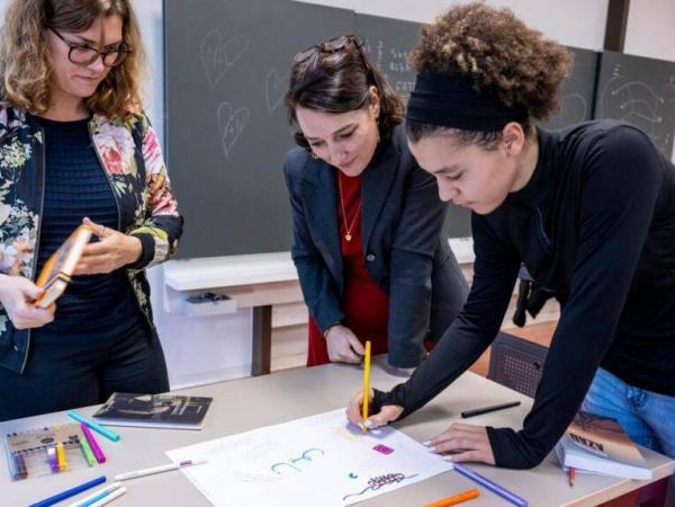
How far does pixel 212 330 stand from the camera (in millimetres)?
3056

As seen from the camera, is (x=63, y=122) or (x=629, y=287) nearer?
(x=629, y=287)

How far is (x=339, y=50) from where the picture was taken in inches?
50.8

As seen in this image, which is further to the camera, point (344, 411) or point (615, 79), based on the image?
point (615, 79)

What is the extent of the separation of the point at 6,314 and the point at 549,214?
1.03 meters

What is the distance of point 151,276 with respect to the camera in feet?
9.11

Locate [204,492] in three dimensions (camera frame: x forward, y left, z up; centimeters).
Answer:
(92, 20, -35)

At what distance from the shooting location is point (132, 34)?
1396mm

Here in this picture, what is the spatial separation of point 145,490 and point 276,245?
6.81 feet

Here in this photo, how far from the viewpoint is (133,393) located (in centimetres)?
130

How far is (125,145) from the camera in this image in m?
1.36

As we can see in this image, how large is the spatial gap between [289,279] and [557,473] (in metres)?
1.97

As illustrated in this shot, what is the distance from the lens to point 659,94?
14.0 ft

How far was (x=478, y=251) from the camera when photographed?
1.17 m

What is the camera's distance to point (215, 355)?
3.09 meters

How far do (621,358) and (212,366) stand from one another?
90.5 inches

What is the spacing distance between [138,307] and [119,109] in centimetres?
44

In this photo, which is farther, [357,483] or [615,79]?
[615,79]

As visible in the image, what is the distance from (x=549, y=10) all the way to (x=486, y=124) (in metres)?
3.42

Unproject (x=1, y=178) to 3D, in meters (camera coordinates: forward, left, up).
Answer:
(1.22, 0.66, 0.15)

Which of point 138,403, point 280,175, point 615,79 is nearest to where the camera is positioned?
point 138,403

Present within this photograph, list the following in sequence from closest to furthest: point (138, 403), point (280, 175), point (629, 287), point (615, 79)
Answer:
point (629, 287)
point (138, 403)
point (280, 175)
point (615, 79)

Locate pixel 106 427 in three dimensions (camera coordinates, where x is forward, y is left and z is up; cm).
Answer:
(111, 41, -31)
